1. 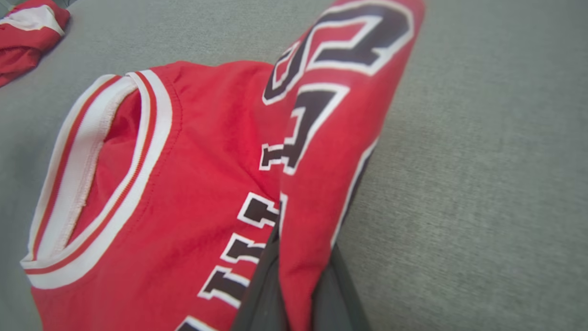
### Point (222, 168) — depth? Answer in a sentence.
The scene depth at point (222, 168) is 12.5 cm.

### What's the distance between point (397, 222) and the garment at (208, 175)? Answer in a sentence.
Taking depth into account, point (397, 222) and the garment at (208, 175) are 9.8 cm apart.

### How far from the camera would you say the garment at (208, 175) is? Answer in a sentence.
The z-distance from the camera to the garment at (208, 175) is 12.5 cm.

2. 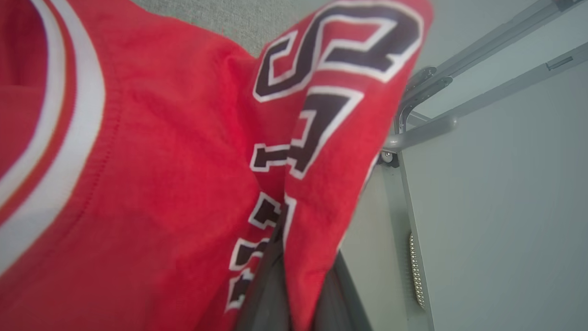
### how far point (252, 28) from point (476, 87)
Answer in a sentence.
The segment joining point (252, 28) and point (476, 87) has a length of 63.6 cm.

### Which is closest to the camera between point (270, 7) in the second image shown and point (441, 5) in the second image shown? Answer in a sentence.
Of point (270, 7) in the second image shown and point (441, 5) in the second image shown, the camera is closer to point (270, 7) in the second image shown.

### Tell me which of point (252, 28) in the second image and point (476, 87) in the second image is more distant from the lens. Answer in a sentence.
Comparing point (476, 87) in the second image and point (252, 28) in the second image, the more distant object is point (476, 87) in the second image.

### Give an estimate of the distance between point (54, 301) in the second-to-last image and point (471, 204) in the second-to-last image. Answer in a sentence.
Taking depth into account, point (54, 301) in the second-to-last image and point (471, 204) in the second-to-last image are 22.4 cm apart.

